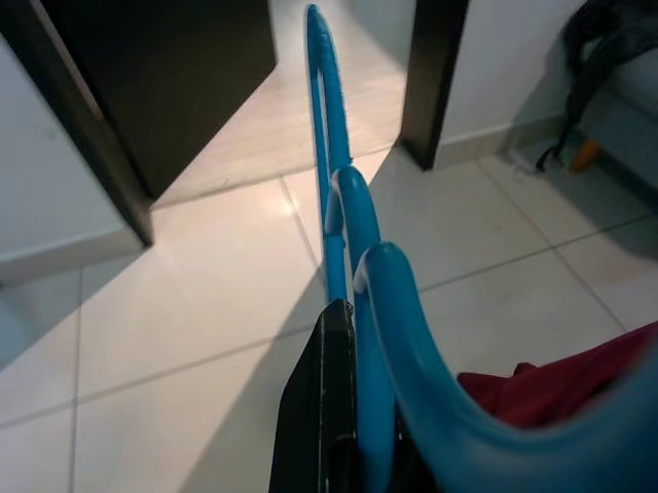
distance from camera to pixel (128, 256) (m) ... 1.052
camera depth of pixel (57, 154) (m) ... 0.830
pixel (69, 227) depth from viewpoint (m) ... 0.962
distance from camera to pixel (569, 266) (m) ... 1.005
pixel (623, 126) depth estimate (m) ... 0.956
